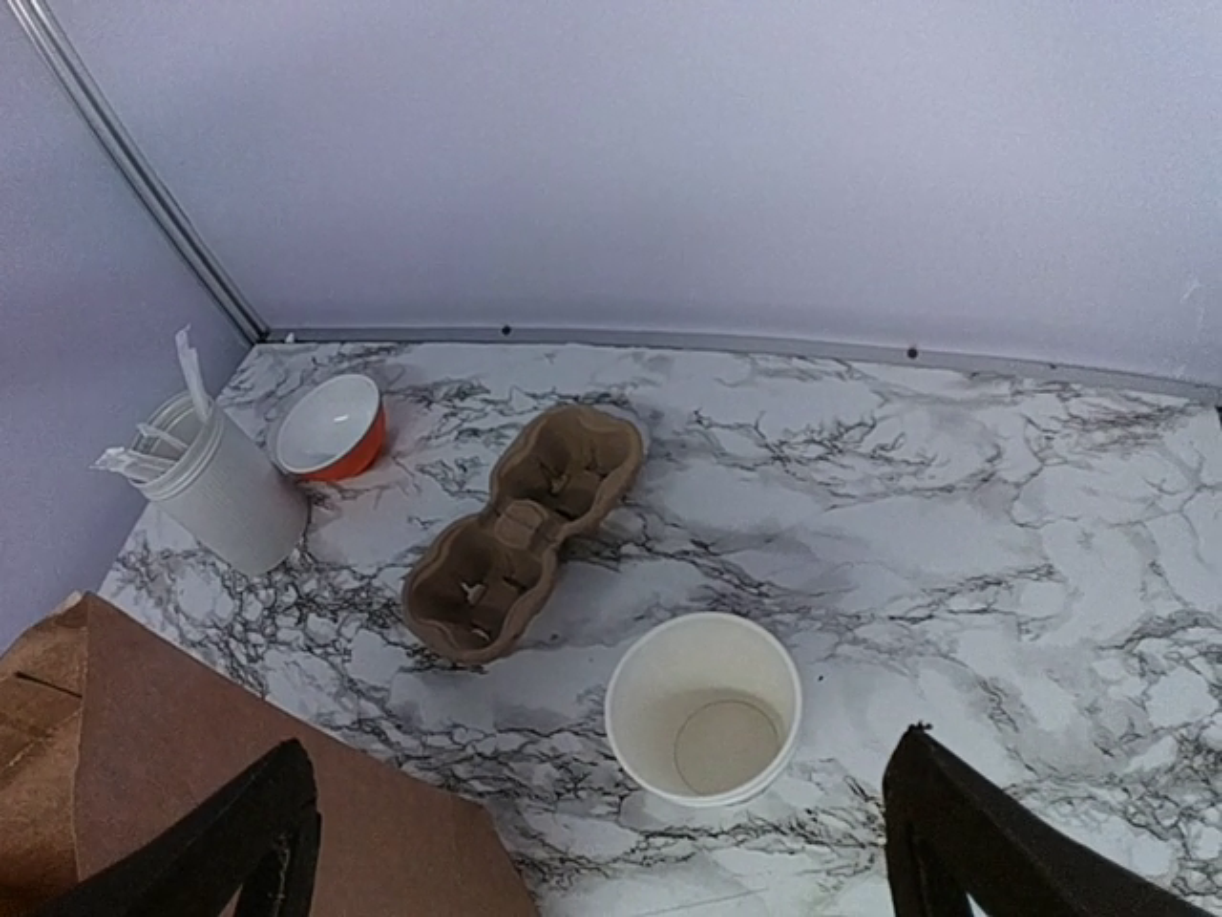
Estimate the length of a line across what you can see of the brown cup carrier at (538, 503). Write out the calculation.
True span ~ 21.3 cm
Endpoints: (434, 648), (604, 413)
Span in pixels = sqrt((604 - 434)**2 + (648 - 413)**2) = 290 px
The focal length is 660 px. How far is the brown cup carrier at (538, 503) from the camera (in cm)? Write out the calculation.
Distance = focal length * true span / span in pixels = 660 * 21.3 / 290 = 48.5 cm
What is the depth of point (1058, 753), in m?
0.300
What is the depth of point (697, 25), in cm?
37.5
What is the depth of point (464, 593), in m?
0.479
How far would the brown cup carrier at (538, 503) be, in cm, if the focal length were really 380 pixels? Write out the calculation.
Distance = focal length * true span / span in pixels = 380 * 21.3 / 290 = 27.9 cm
